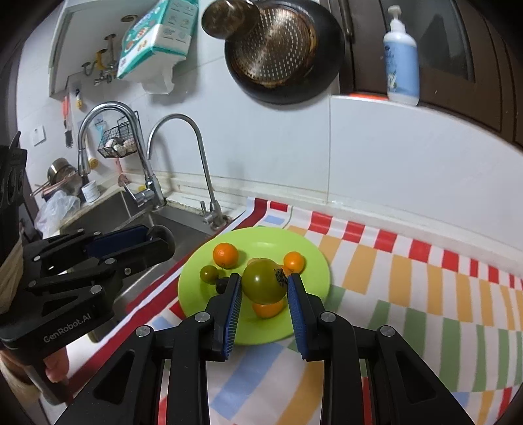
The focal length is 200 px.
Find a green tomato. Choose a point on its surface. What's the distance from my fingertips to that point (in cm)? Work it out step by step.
Where the fingertips would meet: pixel (266, 280), depth ≈ 12.9 cm
Green tomato: pixel (264, 285), depth ≈ 11.2 cm
Forward = object depth - fingertip depth = 11.2 - 12.9 = -1.7 cm
Right of the fingertips ≈ -0.1 cm
Down from the fingertips ≈ -0.2 cm
Total distance = √(forward² + right² + down²) = √((-1.7)² + (-0.1)² + (-0.2)²) = 1.7 cm
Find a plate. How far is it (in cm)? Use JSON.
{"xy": [262, 242], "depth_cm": 34.9}
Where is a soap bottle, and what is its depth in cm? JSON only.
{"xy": [407, 92], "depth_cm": 20.3}
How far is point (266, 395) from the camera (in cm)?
15.5
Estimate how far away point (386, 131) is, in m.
0.254
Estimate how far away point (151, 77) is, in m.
0.346
